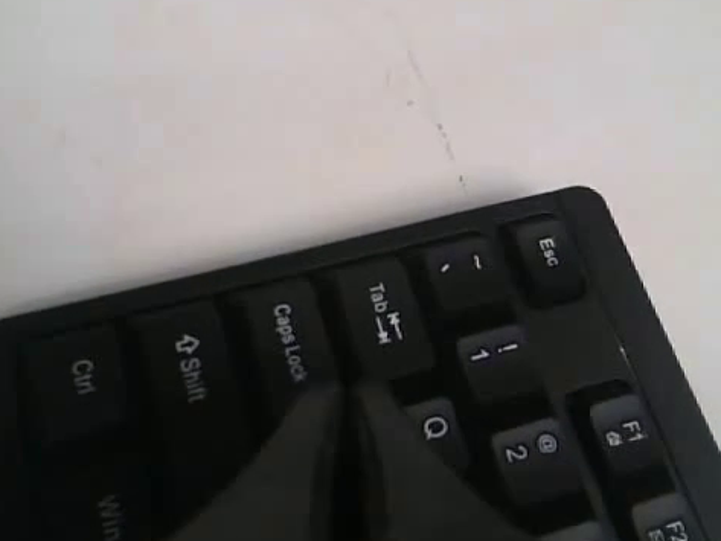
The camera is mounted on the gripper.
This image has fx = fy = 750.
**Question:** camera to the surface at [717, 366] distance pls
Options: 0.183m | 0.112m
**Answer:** 0.183m

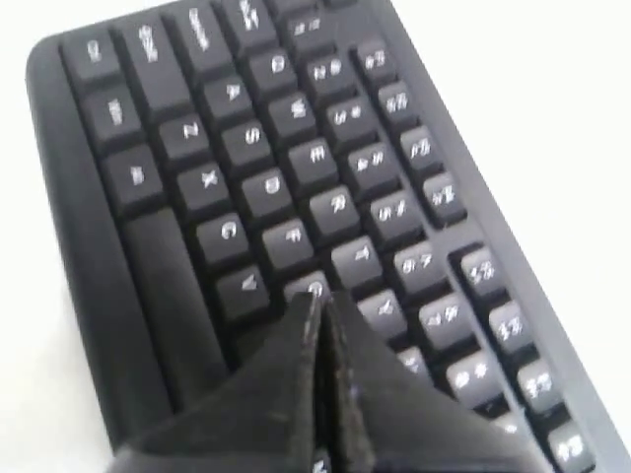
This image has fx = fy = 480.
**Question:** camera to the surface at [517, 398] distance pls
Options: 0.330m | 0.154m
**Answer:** 0.154m

